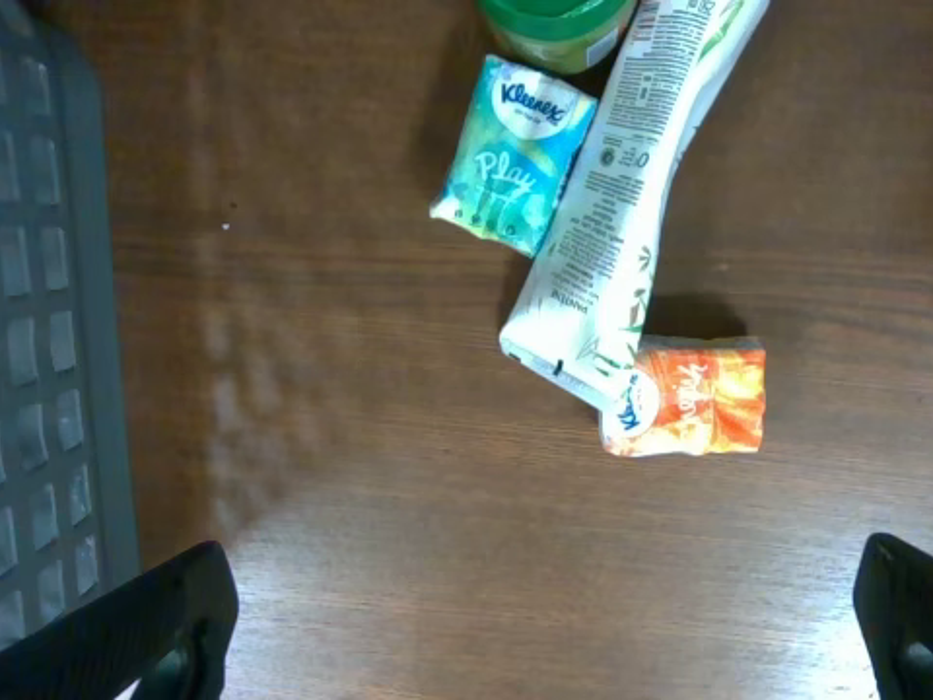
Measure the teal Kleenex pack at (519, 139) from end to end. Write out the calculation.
Actual size: about 7.4 cm
Endpoints: (482, 238), (543, 76)
Apparent size = sqrt((543 - 482)^2 + (238 - 76)^2) = 173 px
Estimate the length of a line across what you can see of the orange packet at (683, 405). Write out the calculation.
Actual size: about 5.4 cm
Endpoints: (683, 339), (683, 452)
Apparent size = 452 - 339 = 113 px
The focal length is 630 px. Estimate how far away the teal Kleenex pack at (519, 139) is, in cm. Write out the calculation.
Depth = focal length * actual size / apparent size = 630 * 7.4 / 173 = 26.9 cm
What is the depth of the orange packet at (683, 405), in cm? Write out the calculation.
Depth = focal length * actual size / apparent size = 630 * 5.4 / 113 = 30.1 cm
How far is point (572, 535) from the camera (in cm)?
33.5
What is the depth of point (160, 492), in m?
0.347
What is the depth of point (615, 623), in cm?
34.3
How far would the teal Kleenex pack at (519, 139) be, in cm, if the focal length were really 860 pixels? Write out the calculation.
Depth = focal length * actual size / apparent size = 860 * 7.4 / 173 = 36.8 cm
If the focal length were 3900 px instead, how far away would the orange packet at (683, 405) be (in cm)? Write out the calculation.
Depth = focal length * actual size / apparent size = 3900 * 5.4 / 113 = 186.4 cm
